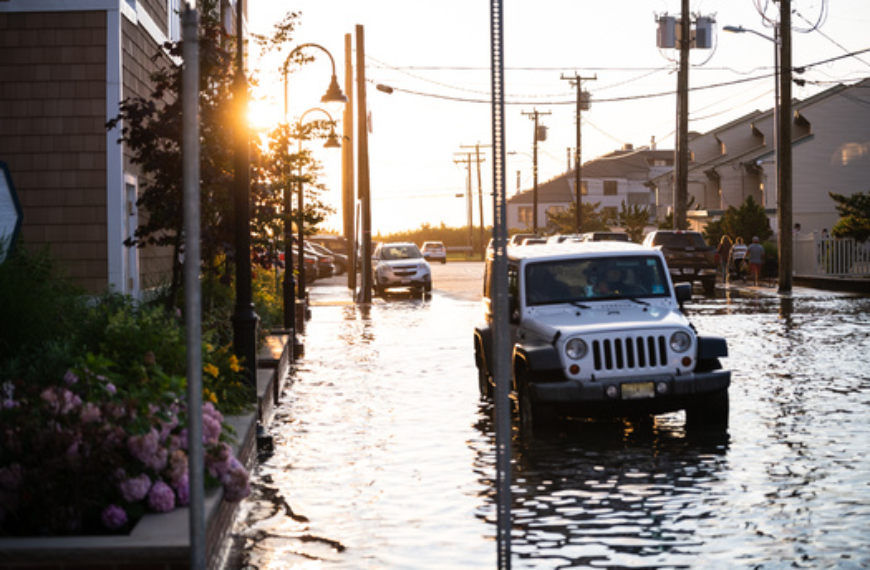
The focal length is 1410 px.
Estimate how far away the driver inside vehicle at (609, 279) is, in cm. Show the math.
Endpoints: (609, 266), (609, 295)
Real size ≈ 28.8 cm
Size in pixels = 295 - 266 = 29 px
Distance from the camera = focal length * real size / size in pixels = 1410 * 28.8 / 29 = 1400.3 cm
